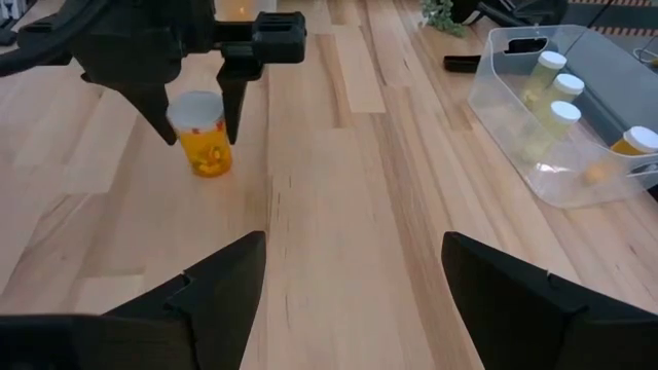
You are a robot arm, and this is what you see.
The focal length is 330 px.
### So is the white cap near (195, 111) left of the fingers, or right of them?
Left

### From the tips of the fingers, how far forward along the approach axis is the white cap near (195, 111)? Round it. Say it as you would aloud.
Seventeen centimetres

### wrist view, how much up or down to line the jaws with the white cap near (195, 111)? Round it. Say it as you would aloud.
Up: two centimetres

